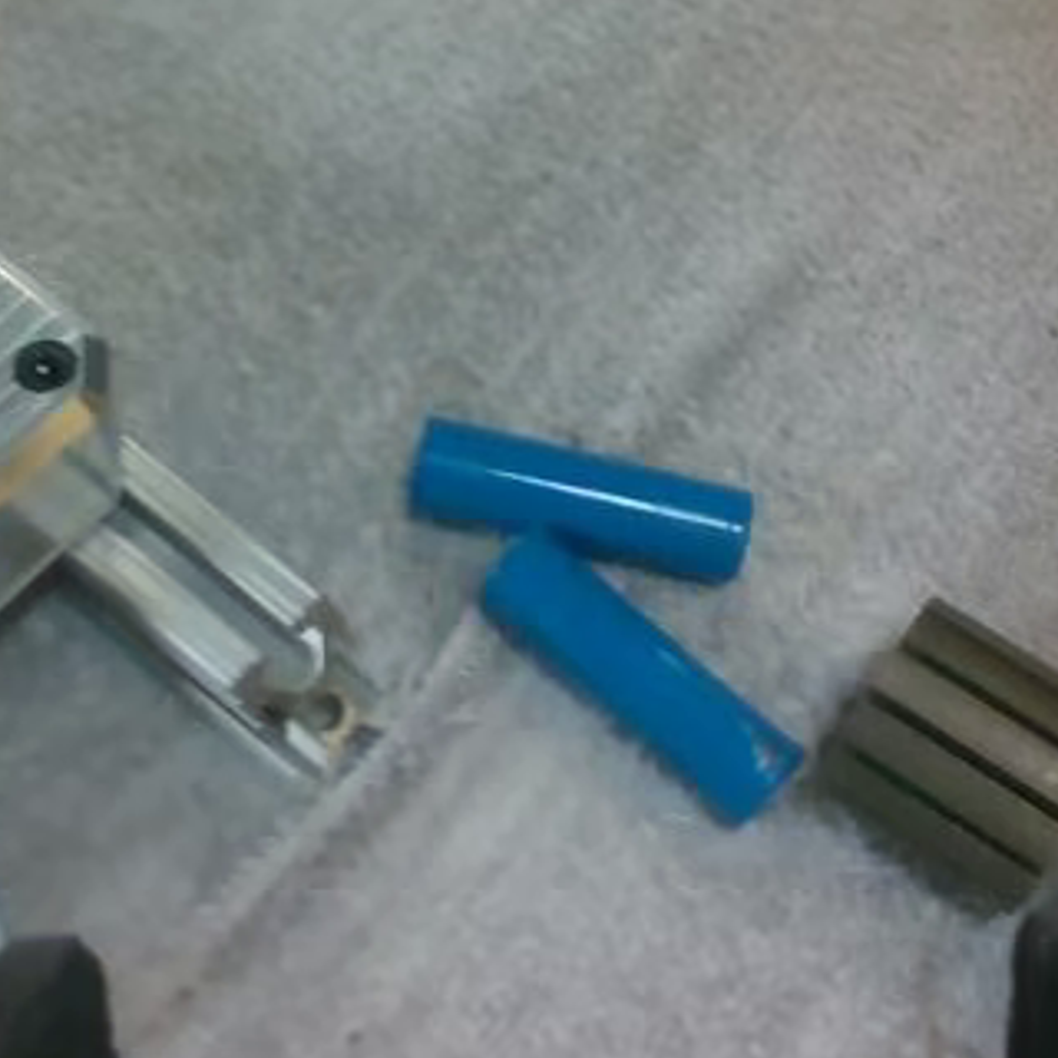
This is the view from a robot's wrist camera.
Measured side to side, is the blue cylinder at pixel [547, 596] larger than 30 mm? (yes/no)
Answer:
No
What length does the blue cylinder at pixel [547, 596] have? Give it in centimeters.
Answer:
6.4 cm
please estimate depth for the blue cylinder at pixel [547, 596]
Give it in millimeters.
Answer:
365 mm
